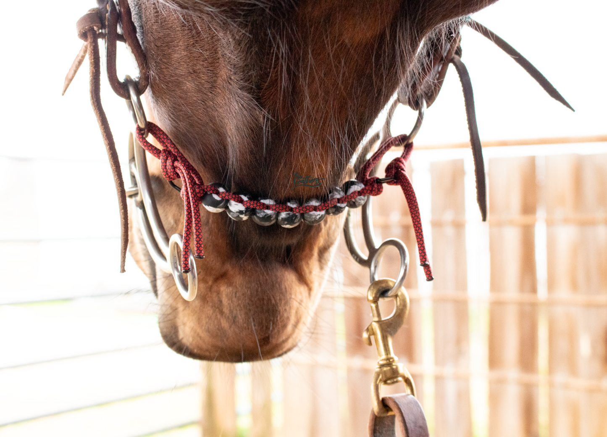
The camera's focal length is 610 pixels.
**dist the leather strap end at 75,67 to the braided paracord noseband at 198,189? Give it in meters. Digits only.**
0.209

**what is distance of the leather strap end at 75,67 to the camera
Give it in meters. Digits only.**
0.538

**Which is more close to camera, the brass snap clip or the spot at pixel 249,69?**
spot at pixel 249,69

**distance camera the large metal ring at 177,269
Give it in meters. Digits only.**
0.431

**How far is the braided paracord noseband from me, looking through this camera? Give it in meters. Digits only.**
0.418

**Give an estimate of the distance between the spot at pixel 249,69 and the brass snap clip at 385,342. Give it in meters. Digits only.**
0.226

